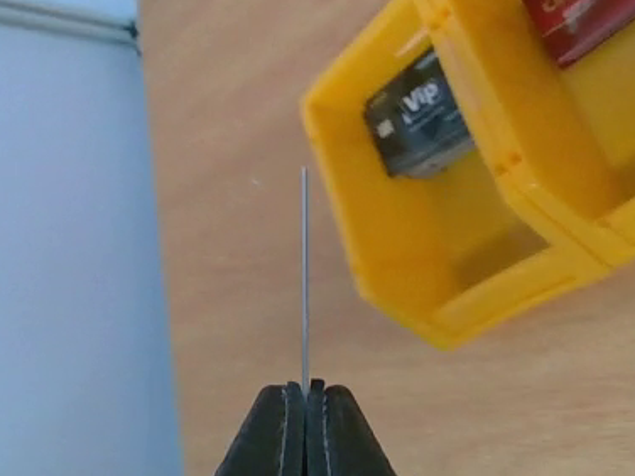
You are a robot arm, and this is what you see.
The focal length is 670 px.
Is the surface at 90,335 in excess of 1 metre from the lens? No
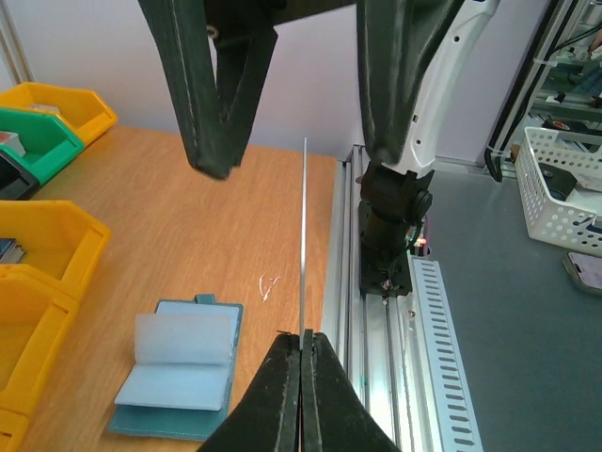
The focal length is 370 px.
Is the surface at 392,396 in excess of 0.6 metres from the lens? No
